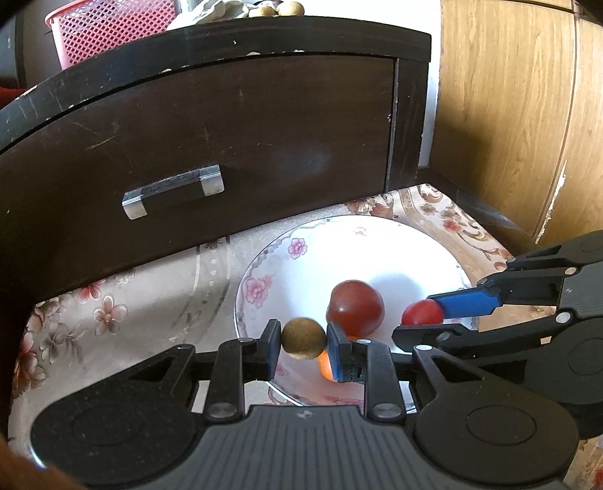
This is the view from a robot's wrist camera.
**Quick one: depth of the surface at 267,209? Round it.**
about 28 cm

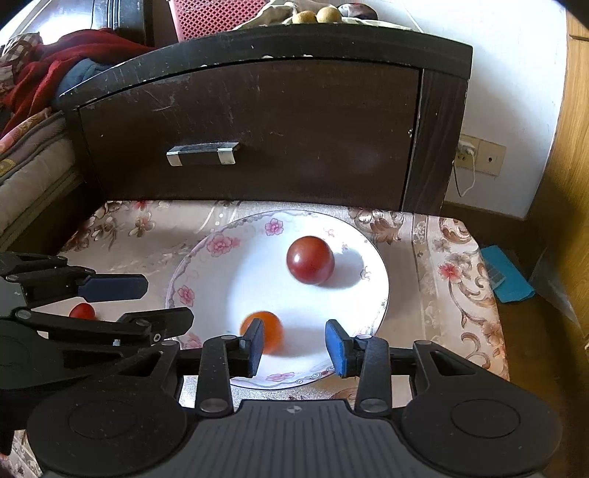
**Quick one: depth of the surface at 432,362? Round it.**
about 7 cm

